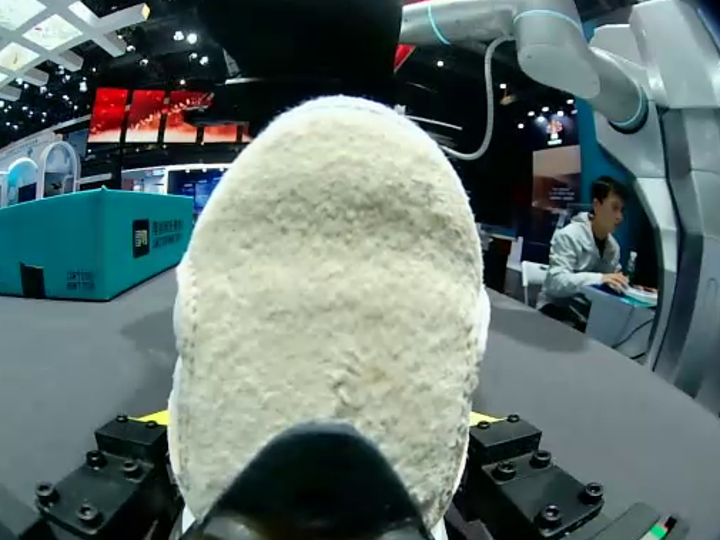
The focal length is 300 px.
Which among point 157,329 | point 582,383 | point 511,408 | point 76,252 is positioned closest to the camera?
point 511,408

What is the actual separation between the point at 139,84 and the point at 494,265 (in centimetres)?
690.3

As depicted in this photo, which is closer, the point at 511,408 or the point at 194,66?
the point at 511,408

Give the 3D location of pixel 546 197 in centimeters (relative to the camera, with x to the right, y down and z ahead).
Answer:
(299.9, -120.8, 406.4)

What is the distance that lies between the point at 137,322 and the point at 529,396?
13.64 inches

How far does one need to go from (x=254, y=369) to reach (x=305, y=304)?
0.016 m

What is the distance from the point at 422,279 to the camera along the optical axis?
0.059 meters

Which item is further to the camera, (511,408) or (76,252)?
(76,252)

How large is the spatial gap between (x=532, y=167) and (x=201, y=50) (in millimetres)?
6462

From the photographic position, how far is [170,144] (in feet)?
15.633

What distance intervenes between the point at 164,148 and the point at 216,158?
1.124 metres

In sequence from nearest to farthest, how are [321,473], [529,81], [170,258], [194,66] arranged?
[321,473] → [170,258] → [529,81] → [194,66]

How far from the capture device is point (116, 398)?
0.123 meters

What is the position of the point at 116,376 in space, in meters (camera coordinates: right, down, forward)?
(-0.162, 0.069, 0.143)

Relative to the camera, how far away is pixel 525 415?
155 mm

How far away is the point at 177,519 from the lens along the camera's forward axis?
54 millimetres

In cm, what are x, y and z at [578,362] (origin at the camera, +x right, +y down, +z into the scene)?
(21.9, 8.4, 23.0)

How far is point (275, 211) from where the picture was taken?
5.6 cm

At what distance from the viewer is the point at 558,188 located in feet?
12.769

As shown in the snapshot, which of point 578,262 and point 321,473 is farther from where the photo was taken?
point 578,262

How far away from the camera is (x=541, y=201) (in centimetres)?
415.6

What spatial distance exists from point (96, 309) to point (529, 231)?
512.3cm

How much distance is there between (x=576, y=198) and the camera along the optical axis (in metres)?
3.610
